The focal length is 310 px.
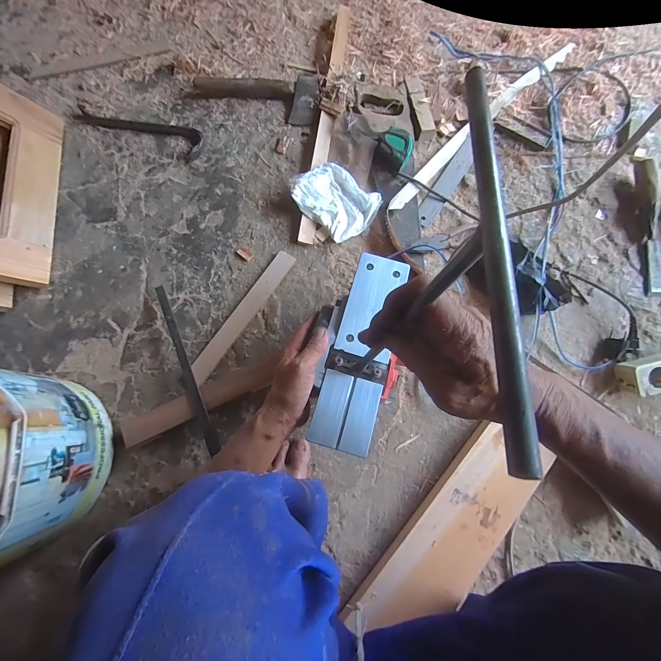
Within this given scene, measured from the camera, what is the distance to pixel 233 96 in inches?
27.65

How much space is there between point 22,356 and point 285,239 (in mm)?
526

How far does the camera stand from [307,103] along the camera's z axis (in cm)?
68.4

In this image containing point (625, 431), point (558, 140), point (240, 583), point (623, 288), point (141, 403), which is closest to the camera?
point (240, 583)

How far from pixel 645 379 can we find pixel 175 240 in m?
0.892

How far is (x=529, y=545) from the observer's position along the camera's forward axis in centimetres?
50.1

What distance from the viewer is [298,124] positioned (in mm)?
685

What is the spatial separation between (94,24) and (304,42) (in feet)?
1.689

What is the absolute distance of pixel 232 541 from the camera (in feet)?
0.450

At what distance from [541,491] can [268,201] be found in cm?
73.4

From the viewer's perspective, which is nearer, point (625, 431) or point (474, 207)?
point (625, 431)

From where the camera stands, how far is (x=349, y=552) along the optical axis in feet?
1.606

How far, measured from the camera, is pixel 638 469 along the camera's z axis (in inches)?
7.39

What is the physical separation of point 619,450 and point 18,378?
2.163ft

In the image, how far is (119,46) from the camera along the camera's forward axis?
73.4 centimetres

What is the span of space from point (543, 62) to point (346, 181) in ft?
1.894

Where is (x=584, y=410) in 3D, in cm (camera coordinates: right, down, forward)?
(17.1, 5.4, 20.9)

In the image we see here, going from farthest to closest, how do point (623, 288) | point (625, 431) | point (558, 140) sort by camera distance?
point (558, 140) > point (623, 288) > point (625, 431)

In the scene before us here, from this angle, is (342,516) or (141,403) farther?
(141,403)

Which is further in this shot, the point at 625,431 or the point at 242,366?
the point at 242,366

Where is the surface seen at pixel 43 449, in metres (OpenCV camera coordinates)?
(-0.365, 0.151, 0.394)

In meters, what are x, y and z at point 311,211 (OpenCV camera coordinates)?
(-0.037, -0.235, 0.611)

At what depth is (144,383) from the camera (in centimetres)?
56.3
